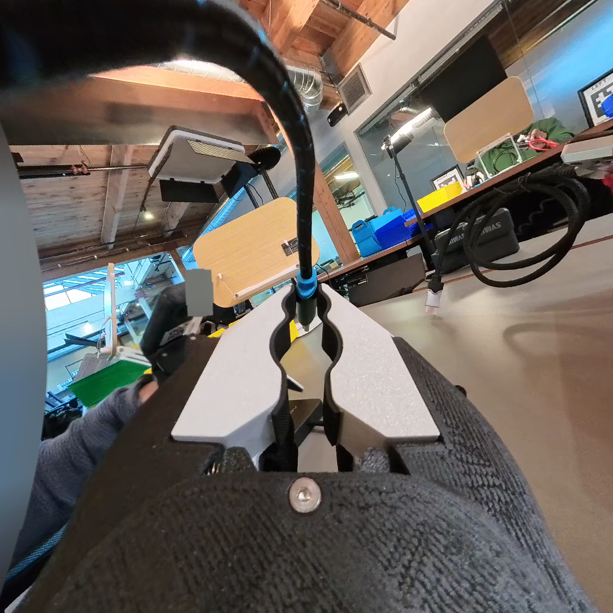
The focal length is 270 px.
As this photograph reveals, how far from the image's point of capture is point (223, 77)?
2276mm

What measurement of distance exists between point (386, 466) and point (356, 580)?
2.1 cm

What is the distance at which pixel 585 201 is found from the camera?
24.1cm

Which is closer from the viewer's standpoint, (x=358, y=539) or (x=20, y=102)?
(x=358, y=539)

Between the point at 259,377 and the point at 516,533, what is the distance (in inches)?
2.52

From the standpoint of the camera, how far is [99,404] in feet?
1.064

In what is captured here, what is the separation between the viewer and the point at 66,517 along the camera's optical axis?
29.2 cm

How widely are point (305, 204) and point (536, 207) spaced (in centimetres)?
179.3

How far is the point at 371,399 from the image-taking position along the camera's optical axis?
2.85 inches

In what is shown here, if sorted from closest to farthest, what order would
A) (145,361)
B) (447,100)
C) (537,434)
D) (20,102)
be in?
(537,434) < (145,361) < (447,100) < (20,102)

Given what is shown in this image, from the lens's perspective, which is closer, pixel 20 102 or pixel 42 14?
pixel 42 14

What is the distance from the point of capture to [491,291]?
380 millimetres

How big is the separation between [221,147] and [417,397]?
1.007 meters

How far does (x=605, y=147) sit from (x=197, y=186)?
42.86 inches

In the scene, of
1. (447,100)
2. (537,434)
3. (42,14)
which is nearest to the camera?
(42,14)

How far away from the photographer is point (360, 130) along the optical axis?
3923 millimetres

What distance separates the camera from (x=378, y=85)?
3.505 metres

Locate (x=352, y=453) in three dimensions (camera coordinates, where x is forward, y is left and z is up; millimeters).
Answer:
(74, -13, -41)

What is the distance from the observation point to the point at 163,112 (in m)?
2.453

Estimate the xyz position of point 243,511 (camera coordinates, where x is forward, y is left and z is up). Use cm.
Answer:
(4.8, 1.1, -3.7)

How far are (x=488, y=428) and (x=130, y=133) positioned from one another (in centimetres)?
295.9

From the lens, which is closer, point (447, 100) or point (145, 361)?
point (145, 361)

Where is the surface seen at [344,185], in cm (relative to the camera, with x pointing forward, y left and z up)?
(452.0, -63.8, 203.6)
